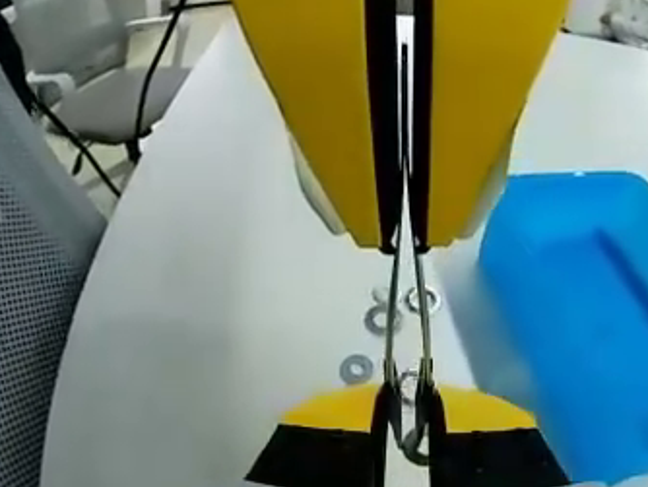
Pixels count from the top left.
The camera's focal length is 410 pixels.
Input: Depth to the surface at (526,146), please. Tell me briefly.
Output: That's 33.0 centimeters.
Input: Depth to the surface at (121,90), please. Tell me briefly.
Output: That's 122.2 centimeters.
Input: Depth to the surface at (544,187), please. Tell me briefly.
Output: That's 20.6 centimeters.
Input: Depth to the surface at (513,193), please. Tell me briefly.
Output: That's 20.6 centimeters.
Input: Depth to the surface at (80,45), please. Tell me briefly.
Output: That's 121.0 centimeters.
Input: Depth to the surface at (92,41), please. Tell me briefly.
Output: That's 124.5 centimeters.
